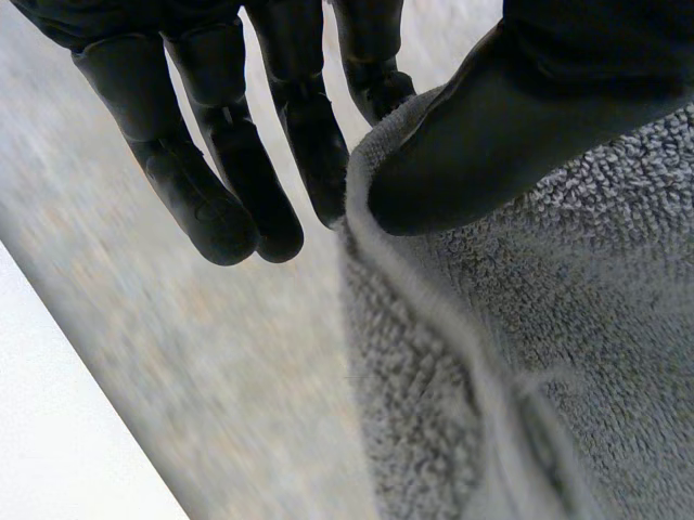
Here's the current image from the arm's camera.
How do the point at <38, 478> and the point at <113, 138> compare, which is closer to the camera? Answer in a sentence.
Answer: I'd say the point at <38, 478>.
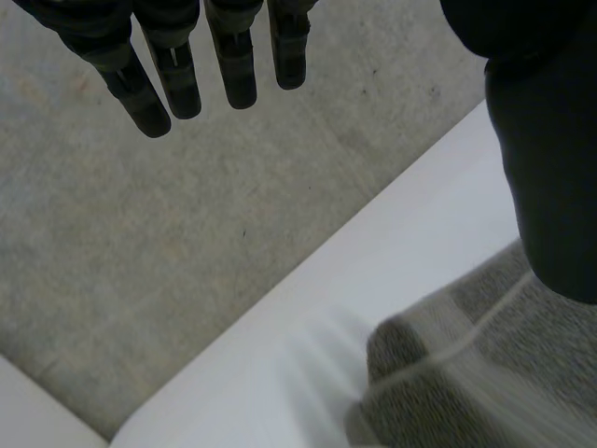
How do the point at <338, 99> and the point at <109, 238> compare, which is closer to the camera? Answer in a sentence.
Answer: I'd say the point at <109, 238>.
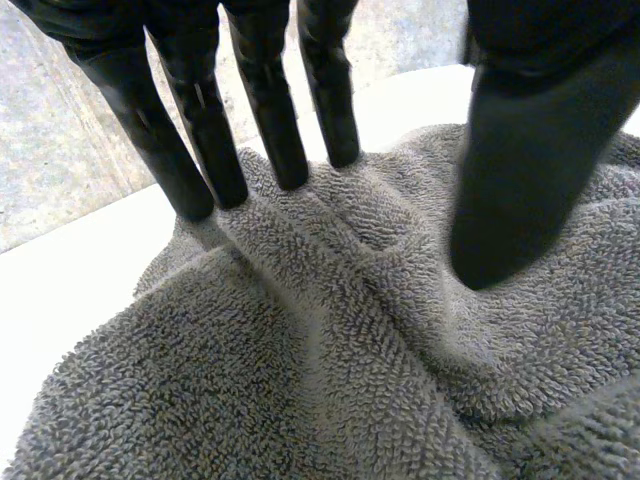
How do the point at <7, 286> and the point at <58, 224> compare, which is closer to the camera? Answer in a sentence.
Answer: I'd say the point at <7, 286>.
